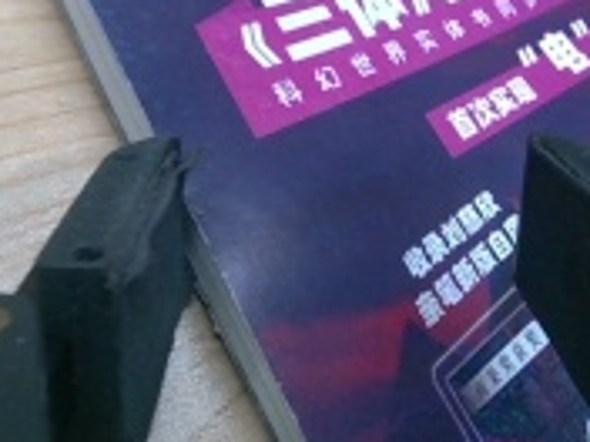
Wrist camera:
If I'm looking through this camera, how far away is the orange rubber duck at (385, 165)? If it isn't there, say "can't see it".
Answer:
can't see it
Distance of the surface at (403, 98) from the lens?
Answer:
13.5 cm.
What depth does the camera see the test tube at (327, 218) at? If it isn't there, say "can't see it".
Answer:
can't see it
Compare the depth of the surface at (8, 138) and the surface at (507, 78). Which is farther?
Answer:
The surface at (507, 78).
